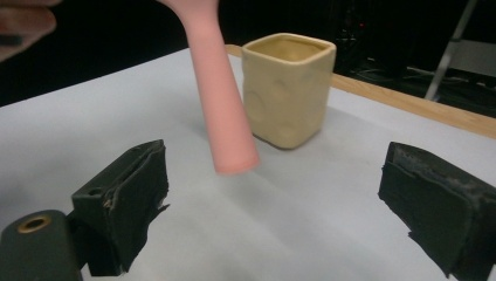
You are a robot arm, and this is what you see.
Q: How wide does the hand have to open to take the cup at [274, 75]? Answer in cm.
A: 9.7 centimetres
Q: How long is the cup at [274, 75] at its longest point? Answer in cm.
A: 14.0 centimetres
